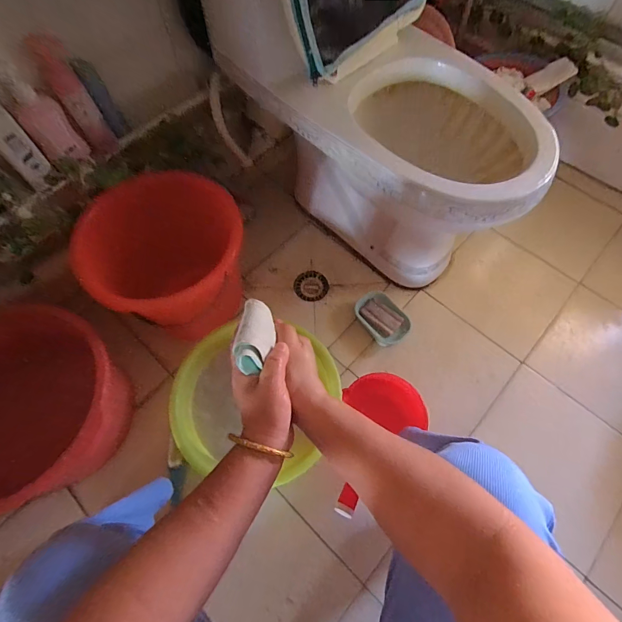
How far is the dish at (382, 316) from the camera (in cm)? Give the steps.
Endpoints: (360, 298), (402, 339)
Physical span: about 14.6 cm
Span in pixels = sqrt((402 - 360)^2 + (339 - 298)^2) = 59 px
Focal length: about 350 px
Distance = focal length * physical span / span in pixels = 350 * 14.6 / 59 = 86.6 cm
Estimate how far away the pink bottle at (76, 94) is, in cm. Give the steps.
Endpoints: (34, 33), (106, 154)
Physical span: about 24.1 cm
Span in pixels = sqrt((106 - 34)^2 + (154 - 33)^2) = 141 px
Distance = focal length * physical span / span in pixels = 350 * 24.1 / 141 = 59.8 cm
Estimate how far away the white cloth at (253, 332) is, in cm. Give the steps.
Endpoints: (265, 304), (244, 374)
Physical span: about 7.5 cm
Span in pixels = sqrt((265 - 244)^2 + (374 - 304)^2) = 73 px
Distance = focal length * physical span / span in pixels = 350 * 7.5 / 73 = 36.0 cm
